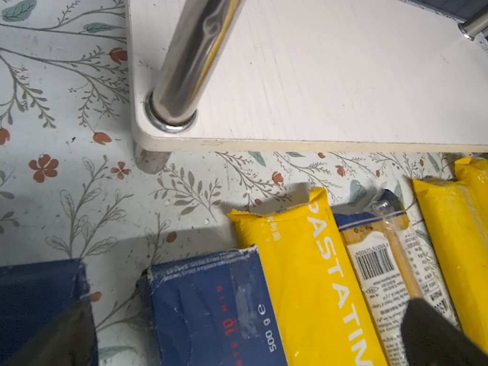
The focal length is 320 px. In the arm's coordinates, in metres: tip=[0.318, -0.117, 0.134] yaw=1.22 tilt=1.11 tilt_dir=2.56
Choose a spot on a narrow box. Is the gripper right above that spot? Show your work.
Narrow box: at (215, 342)
Where the gripper would land: (173, 339)
Offset right in the picture ~ 0.022 m
Offset up in the picture ~ -0.001 m
Picture right, in the arm's axes = (cos(yaw), sin(yaw)) = (cos(1.22), sin(1.22)) = (0.344, 0.939)
Picture up, in the arm's axes = (-sin(yaw), cos(yaw)) = (-0.939, 0.344)
Move = offset right * picture right + offset up * picture up = 0.022 * (0.344, 0.939) + (-0.001) * (-0.939, 0.344) = (0.009, 0.020) m
New position = tip + move = (0.318, -0.117) + (0.009, 0.020) = (0.327, -0.097) m
Distance to move = sqrt(0.009**2 + 0.020**2) = 0.022 m
Lined up (within 0.02 m)? 0.022 >= 0.02, so no
